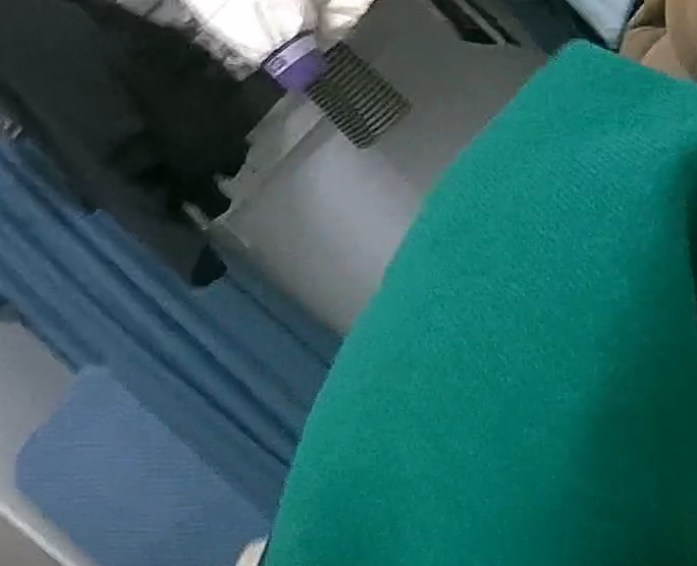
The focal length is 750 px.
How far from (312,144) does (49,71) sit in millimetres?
1141

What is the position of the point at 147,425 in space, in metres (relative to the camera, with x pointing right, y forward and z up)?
(-0.392, 1.414, -0.272)

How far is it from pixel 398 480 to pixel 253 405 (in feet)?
6.697

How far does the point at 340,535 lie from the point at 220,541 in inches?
56.98

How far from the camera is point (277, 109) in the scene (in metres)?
2.188

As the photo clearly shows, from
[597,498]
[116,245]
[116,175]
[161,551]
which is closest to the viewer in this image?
[597,498]

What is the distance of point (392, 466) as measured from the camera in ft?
0.259

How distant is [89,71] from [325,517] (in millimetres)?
1225

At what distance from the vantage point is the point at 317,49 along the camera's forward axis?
118.1 cm

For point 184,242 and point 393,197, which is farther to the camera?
point 393,197

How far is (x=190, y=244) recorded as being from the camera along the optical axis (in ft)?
4.315

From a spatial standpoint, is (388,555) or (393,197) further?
(393,197)

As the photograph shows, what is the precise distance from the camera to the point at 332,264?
2.319 meters

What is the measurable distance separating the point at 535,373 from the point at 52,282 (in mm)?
2272

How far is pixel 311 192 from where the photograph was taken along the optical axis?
2.271m

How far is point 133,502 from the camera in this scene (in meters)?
1.424

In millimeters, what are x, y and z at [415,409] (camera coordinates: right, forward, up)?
(7, 79, -13)

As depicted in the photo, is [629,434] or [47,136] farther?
[47,136]

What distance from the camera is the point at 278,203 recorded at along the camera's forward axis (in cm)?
227.6

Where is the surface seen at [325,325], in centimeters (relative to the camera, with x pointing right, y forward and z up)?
(-7.1, 234.4, -13.0)

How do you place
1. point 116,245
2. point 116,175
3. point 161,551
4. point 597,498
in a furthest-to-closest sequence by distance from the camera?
point 116,245
point 161,551
point 116,175
point 597,498

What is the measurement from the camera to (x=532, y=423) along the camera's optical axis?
74 mm

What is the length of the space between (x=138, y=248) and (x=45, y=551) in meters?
0.992
